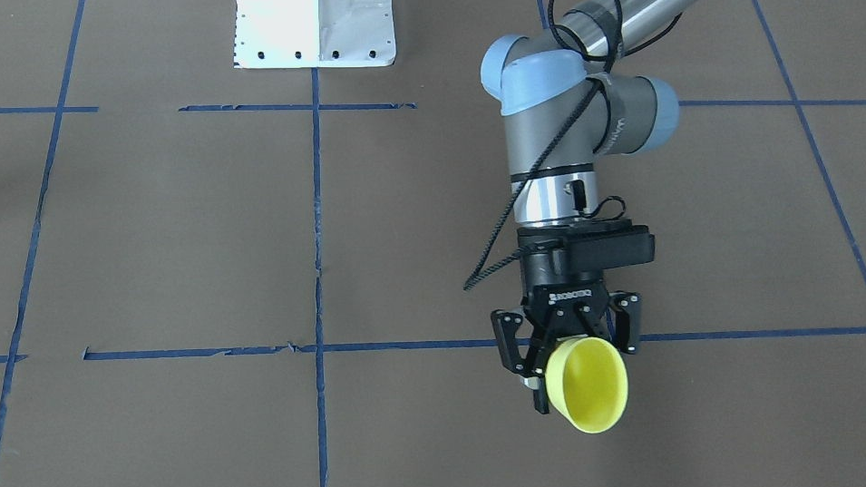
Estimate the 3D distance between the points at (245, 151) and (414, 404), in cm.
45.9
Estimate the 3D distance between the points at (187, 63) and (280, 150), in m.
0.226
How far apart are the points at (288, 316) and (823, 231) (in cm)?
81.1
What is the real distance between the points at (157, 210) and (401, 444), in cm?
48.0
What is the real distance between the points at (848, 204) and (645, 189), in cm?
31.9
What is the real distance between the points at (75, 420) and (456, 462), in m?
0.478
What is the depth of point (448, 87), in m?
1.023
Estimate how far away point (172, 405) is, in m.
0.794
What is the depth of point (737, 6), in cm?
113.0
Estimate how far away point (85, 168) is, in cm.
92.8
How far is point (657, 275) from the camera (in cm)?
89.6
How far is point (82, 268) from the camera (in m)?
0.865
